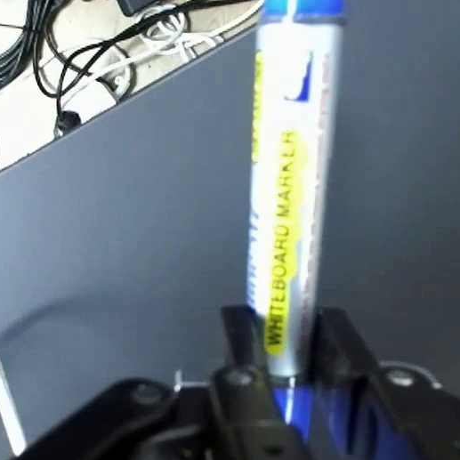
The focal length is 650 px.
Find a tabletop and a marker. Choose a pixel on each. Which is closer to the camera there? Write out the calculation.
Tabletop: at (129, 213), depth ≈ 28.3 cm
Marker: at (295, 197), depth ≈ 14.8 cm
Depths: 14.8 < 28.3
Answer: marker
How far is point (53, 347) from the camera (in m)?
0.31
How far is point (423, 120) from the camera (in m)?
0.26
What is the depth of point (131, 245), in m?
0.29
